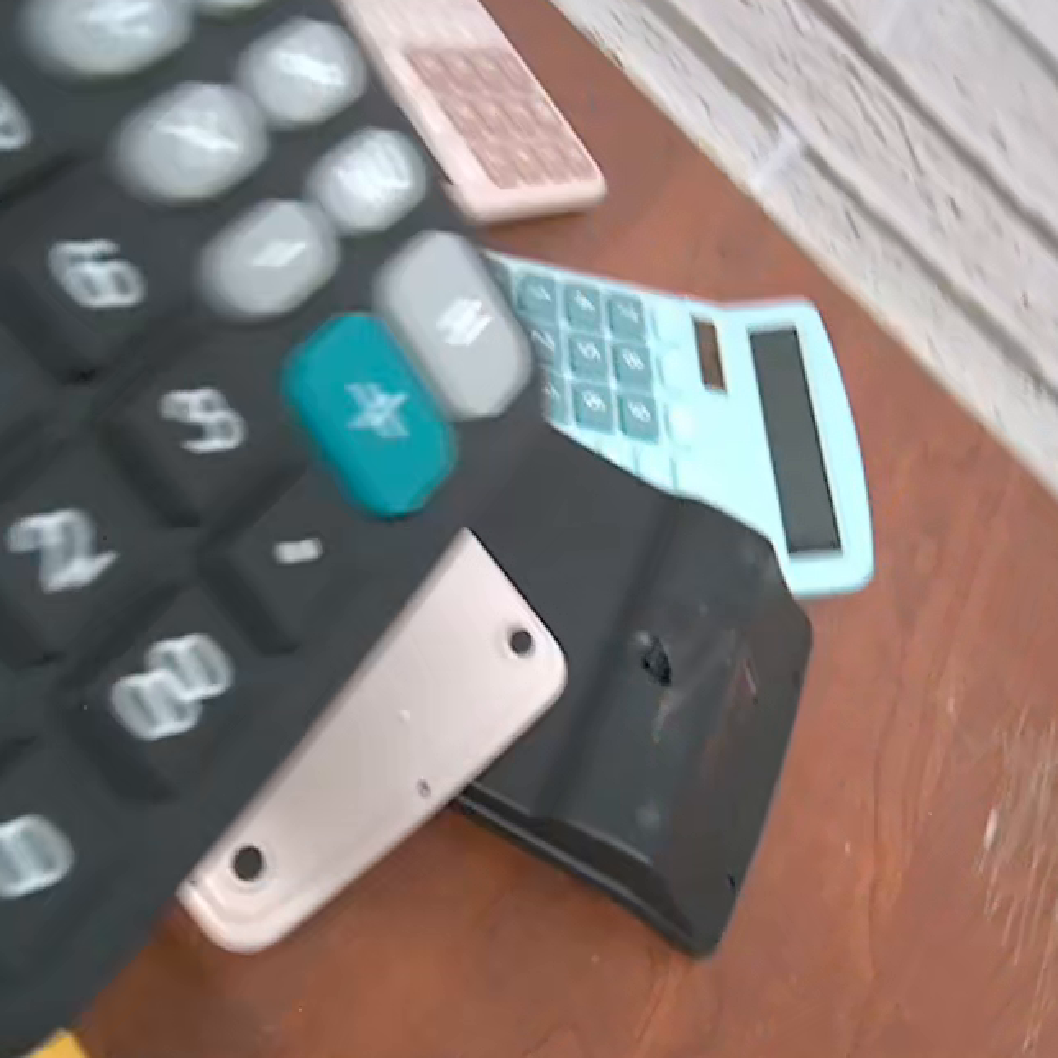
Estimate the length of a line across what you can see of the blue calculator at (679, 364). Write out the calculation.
Actual span ≈ 14.9 cm
Opposite edges: (535, 263), (867, 495)
Span in pixels = √((867 − 535)² + (495 − 263)²) = 405 px
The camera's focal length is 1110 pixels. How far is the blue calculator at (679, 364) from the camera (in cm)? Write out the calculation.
Distance from the camera = focal length × actual span ÷ span in pixels = 1110 × 14.9 ÷ 405 = 40.8 cm
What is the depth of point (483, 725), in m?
0.297
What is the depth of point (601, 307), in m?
0.420
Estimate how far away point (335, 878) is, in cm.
26.5
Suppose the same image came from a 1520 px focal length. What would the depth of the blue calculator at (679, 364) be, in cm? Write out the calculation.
Distance from the camera = focal length × actual span ÷ span in pixels = 1520 × 14.9 ÷ 405 = 55.9 cm
